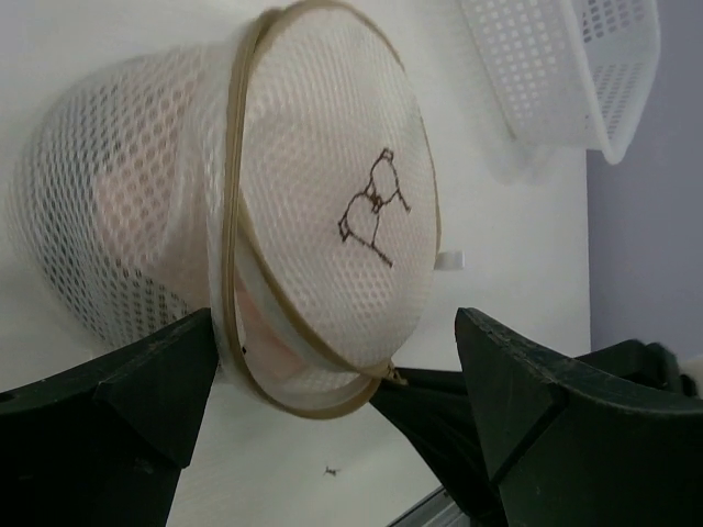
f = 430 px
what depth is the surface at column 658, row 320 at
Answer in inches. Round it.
The surface at column 658, row 320 sits about 25 inches away.

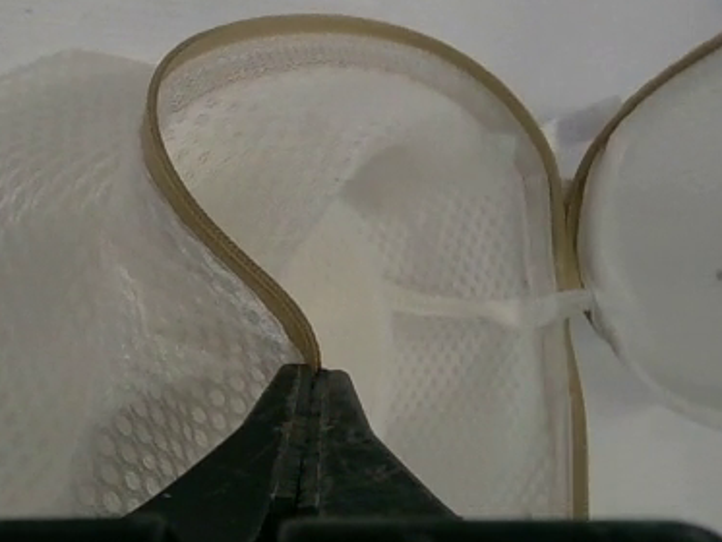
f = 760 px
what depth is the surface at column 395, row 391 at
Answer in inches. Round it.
The surface at column 395, row 391 sits about 10 inches away.

